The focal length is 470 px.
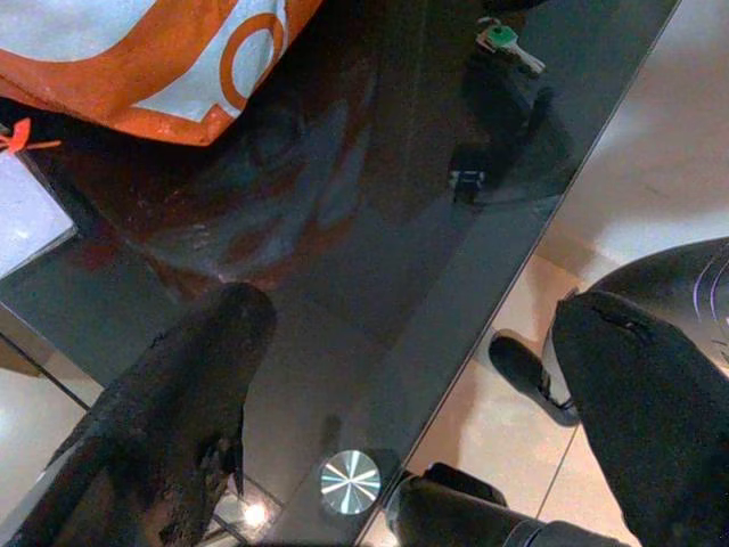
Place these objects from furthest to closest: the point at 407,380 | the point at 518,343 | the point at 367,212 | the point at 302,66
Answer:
the point at 518,343 > the point at 302,66 > the point at 367,212 > the point at 407,380

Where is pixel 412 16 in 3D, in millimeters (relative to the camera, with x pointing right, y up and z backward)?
(33, 192, -340)

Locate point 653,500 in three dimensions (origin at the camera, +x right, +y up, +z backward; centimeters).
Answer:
(4.4, -3.5, -7.1)

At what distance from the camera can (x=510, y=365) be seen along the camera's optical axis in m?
0.83

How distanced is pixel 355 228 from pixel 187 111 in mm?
120

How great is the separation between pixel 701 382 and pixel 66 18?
0.26 meters

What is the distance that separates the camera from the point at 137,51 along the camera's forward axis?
227mm

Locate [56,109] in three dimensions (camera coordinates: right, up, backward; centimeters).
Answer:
(-18.2, 9.7, -26.8)

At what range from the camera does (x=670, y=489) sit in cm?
6.8

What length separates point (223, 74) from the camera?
267mm

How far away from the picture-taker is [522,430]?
84.0 centimetres

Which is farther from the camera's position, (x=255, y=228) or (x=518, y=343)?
(x=518, y=343)

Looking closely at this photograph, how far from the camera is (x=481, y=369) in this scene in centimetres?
87.8

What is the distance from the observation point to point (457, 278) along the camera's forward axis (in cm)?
27.0

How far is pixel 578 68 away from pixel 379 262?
0.674ft

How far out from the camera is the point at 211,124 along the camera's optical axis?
28.3 cm

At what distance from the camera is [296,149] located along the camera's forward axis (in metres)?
0.30

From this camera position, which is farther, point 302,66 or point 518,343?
point 518,343

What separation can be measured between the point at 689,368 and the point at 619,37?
1.151 feet

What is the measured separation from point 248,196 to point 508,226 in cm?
16.0

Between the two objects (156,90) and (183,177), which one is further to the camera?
(183,177)

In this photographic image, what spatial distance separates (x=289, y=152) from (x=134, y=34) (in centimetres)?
10.5

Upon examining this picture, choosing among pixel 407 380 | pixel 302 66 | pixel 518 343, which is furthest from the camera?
pixel 518 343
